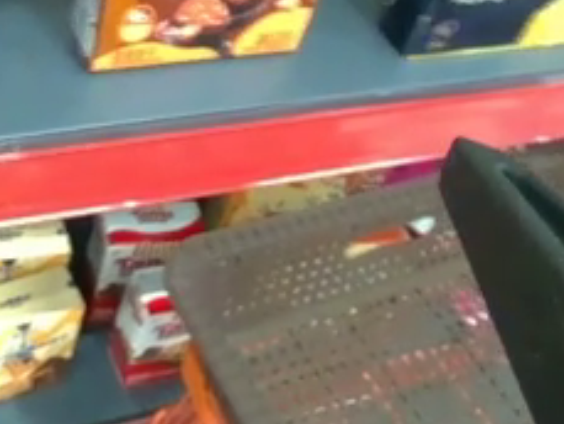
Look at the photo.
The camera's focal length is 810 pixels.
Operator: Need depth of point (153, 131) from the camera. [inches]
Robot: 17.2
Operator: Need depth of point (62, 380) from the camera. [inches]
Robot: 29.7
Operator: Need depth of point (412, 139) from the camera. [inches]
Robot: 20.9
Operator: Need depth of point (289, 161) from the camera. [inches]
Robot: 19.2
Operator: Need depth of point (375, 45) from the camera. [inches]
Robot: 21.1
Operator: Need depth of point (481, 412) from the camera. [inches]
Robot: 23.0
